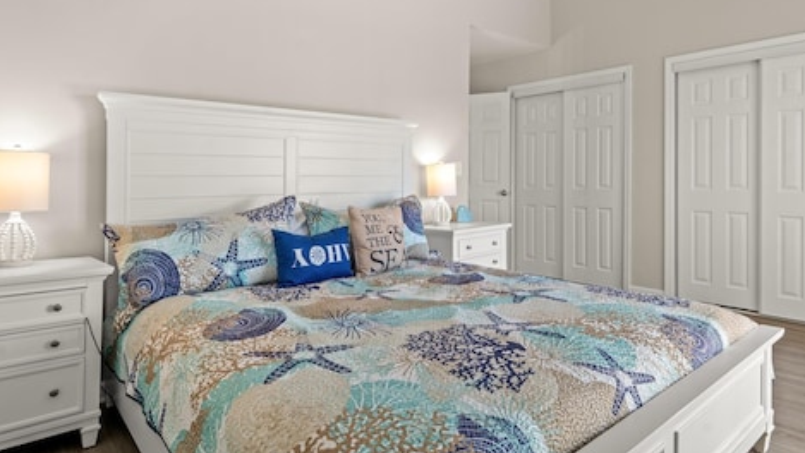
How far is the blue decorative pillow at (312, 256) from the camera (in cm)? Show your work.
Opposite edges: (275, 256), (351, 256)
Physical size ≈ 35.1 cm
Size in the image = 351 - 275 = 76 px
Focal length ≈ 530 px
Distance from the camera = focal length * physical size / size in the image = 530 * 35.1 / 76 = 244.8 cm
